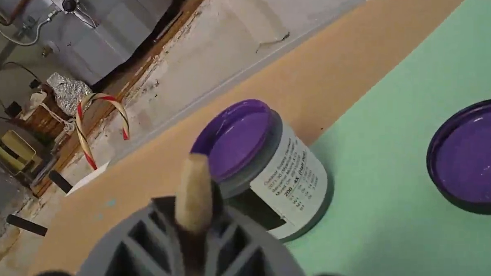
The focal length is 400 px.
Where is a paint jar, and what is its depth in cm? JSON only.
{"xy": [268, 175], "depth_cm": 24.1}
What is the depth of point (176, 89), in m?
1.691
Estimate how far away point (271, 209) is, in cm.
25.0
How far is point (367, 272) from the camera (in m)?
0.215
